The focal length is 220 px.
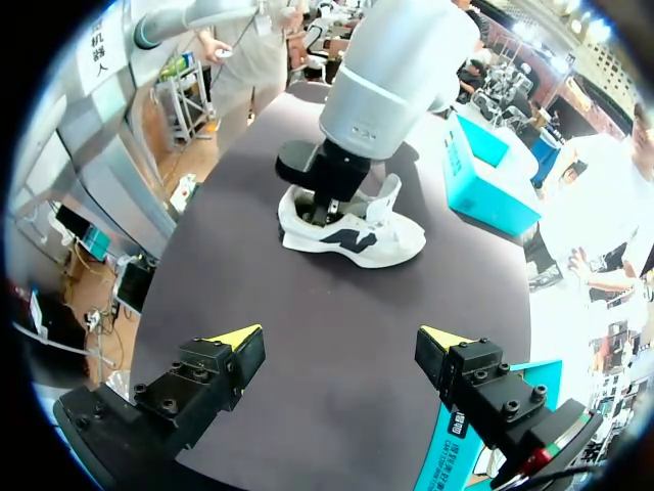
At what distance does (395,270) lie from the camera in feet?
1.402

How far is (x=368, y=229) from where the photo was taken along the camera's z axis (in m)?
0.349

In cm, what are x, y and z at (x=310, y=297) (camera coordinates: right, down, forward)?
(-5.6, 8.2, 37.9)

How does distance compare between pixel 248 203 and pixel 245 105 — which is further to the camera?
pixel 245 105

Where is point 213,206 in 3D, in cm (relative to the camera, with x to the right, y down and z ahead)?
(-29.3, -10.4, 42.3)

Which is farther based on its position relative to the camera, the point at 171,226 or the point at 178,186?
the point at 178,186

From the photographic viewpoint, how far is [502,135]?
1030 mm

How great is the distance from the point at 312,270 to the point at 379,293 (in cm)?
13.5

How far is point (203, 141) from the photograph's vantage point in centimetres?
150.3

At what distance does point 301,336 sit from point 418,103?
36.7 cm

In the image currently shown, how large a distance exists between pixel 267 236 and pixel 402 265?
0.924ft

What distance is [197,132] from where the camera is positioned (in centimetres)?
155.6

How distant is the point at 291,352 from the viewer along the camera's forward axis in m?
0.332

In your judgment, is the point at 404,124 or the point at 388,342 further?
the point at 388,342

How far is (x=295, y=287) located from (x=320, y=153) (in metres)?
0.242

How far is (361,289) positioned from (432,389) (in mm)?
253

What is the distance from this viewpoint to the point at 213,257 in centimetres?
37.7

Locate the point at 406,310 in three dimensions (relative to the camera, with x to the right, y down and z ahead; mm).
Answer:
(127, 114, 396)

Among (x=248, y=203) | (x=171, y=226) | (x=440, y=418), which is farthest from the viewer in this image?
(x=171, y=226)

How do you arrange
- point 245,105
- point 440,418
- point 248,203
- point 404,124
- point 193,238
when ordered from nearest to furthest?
1. point 404,124
2. point 440,418
3. point 193,238
4. point 248,203
5. point 245,105

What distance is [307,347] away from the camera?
34.1 cm

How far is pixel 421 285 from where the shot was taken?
1.385 feet

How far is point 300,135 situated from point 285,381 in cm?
61.9
